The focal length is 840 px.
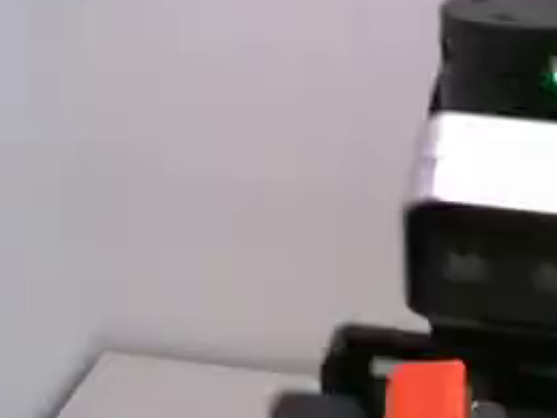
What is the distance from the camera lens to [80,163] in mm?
1019

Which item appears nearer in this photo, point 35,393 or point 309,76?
point 309,76

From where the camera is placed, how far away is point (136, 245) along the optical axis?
3.509 ft

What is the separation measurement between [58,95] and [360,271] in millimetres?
389

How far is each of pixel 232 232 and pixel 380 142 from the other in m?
0.21

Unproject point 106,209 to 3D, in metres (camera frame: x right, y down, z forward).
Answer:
(-0.198, -0.002, 1.056)

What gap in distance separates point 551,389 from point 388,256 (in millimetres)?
822

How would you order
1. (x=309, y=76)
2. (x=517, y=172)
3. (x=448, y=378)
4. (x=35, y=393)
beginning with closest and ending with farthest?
(x=448, y=378) → (x=517, y=172) → (x=309, y=76) → (x=35, y=393)

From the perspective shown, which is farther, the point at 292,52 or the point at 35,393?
the point at 35,393

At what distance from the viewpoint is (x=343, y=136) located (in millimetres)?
951

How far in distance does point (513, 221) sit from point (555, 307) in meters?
0.03

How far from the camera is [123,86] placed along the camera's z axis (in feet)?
3.23

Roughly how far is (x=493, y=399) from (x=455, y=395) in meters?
0.12

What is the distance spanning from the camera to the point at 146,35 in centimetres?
95.0

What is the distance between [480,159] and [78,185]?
0.91 m

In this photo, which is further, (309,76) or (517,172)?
(309,76)

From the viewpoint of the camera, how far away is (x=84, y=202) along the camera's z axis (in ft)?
3.43

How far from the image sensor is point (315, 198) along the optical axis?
0.99m

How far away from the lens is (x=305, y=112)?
949 mm

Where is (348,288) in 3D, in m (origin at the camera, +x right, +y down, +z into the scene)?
(0.087, 0.096, 1.033)

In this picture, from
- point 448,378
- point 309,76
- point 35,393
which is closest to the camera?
point 448,378

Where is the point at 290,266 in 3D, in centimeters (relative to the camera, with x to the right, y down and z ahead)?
(1.7, 6.9, 103.8)

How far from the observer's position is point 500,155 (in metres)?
0.15
